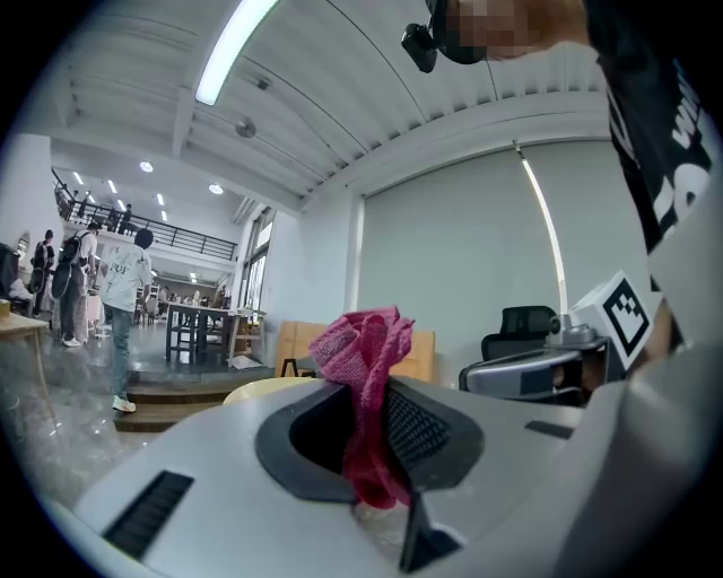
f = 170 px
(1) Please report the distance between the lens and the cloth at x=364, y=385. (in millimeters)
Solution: About 82 millimeters.
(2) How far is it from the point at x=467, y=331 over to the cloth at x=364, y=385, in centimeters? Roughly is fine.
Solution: About 128 centimeters.
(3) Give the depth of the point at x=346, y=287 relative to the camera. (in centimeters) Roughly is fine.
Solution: About 168 centimeters.
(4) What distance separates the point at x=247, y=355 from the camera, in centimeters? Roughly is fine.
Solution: About 255 centimeters.
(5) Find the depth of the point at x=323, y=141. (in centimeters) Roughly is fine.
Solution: About 151 centimeters.
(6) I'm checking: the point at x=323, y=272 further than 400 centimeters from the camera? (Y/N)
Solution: N.
